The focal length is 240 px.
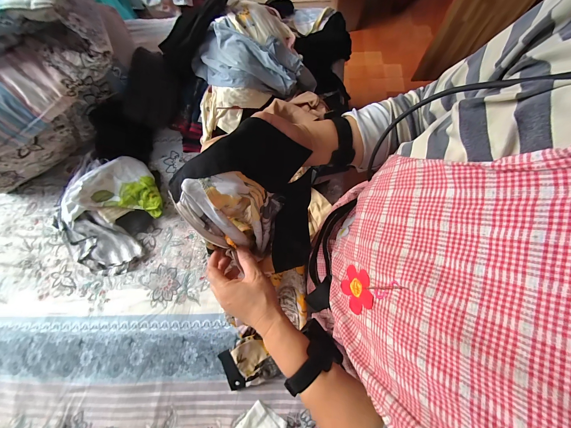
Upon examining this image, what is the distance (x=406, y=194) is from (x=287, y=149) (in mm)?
149

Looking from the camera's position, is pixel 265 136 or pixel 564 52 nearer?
pixel 564 52

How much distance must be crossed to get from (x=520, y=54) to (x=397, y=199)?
0.14 meters

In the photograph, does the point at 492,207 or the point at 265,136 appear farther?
the point at 265,136

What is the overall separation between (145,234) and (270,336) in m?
0.61

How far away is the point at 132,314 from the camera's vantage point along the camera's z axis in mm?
675

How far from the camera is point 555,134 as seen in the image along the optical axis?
0.455ft

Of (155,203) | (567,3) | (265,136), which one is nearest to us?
(567,3)

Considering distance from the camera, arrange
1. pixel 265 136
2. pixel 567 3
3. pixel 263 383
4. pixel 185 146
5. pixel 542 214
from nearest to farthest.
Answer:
1. pixel 542 214
2. pixel 567 3
3. pixel 265 136
4. pixel 263 383
5. pixel 185 146

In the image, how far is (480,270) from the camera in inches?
6.24

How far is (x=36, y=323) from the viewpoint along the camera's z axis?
26.83 inches

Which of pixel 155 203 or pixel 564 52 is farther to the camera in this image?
pixel 155 203

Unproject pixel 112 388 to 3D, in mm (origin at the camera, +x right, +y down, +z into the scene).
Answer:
(-442, 447, 613)

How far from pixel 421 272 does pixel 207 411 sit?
68.3 cm

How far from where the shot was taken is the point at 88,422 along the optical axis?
59.6 centimetres

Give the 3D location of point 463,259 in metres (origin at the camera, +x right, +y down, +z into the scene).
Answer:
(0.125, 0.032, 0.168)

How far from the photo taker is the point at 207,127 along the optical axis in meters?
0.73

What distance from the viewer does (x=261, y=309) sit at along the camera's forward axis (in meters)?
0.33

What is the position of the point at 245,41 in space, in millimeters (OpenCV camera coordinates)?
(-116, -499, 694)

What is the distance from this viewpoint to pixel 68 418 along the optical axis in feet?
1.97

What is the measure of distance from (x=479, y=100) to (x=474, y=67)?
0.312 feet

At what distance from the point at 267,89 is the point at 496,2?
1030mm

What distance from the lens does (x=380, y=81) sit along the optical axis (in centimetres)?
144.7
